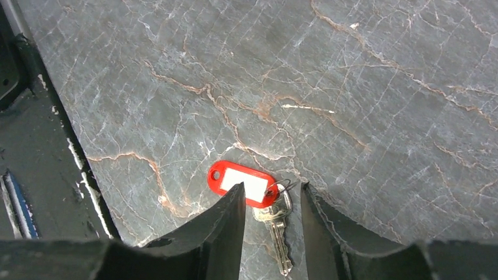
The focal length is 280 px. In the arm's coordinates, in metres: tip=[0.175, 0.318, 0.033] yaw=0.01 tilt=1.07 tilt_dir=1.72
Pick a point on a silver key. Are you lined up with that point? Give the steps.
Silver key: at (272, 215)
Going straight down, the gripper lands at: (283, 191)
Gap right in the image ≈ -0.007 m
Gap up in the image ≈ -0.014 m
Image right, in the arm's axes = (cos(yaw), sin(yaw)) = (cos(0.01), sin(0.01)) = (1.000, 0.010)
Image up, in the arm's axes = (-sin(yaw), cos(yaw)) = (-0.010, 1.000)
Move = gap right × image right + gap up × image up = -0.007 × (1.000, 0.010) + (-0.014) × (-0.010, 1.000) = (-0.007, -0.014) m
Goal = tip + move = (0.175, 0.318) + (-0.007, -0.014) = (0.168, 0.304) m
Length of the move = √((-0.007)² + (-0.014)²) = 0.016 m
Lined up (within 0.02 m)? 0.016 < 0.02, so yes
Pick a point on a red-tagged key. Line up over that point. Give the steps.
Red-tagged key: at (227, 173)
Going straight down, the gripper lands at: (283, 191)
Gap right in the image ≈ -0.036 m
Gap up in the image ≈ 0.012 m
Image right, in the arm's axes = (cos(yaw), sin(yaw)) = (cos(0.01), sin(0.01)) = (1.000, 0.010)
Image up, in the arm's axes = (-sin(yaw), cos(yaw)) = (-0.010, 1.000)
Move = gap right × image right + gap up × image up = -0.036 × (1.000, 0.010) + 0.012 × (-0.010, 1.000) = (-0.036, 0.012) m
Goal = tip + move = (0.175, 0.318) + (-0.036, 0.012) = (0.139, 0.330) m
Length of the move = √((-0.036)² + 0.012²) = 0.038 m
Lined up already (within 0.02 m)? 0.038 ≥ 0.02, so no
